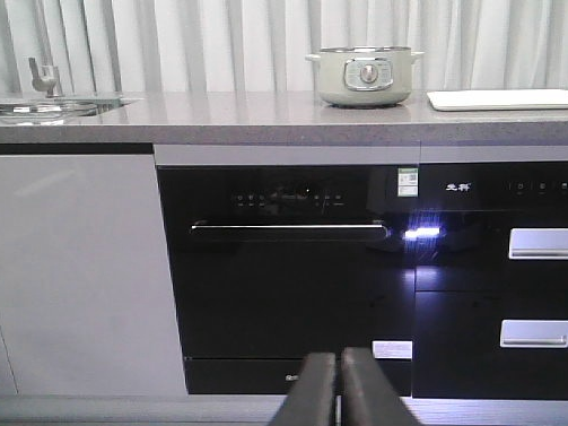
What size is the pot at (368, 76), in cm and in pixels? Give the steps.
True span ~ 23.4 cm
Edge pixels: (317, 76), (411, 76)
Apparent span = 411 - 317 = 94 px
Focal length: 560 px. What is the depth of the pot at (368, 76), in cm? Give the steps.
Distance from the camera = focal length * true span / apparent span = 560 * 23.4 / 94 = 139.4 cm
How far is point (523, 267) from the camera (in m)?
1.308
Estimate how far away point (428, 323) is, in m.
1.376
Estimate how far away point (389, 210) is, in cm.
126.9
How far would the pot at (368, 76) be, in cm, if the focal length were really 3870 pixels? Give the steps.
Distance from the camera = focal length * true span / apparent span = 3870 * 23.4 / 94 = 963.4 cm
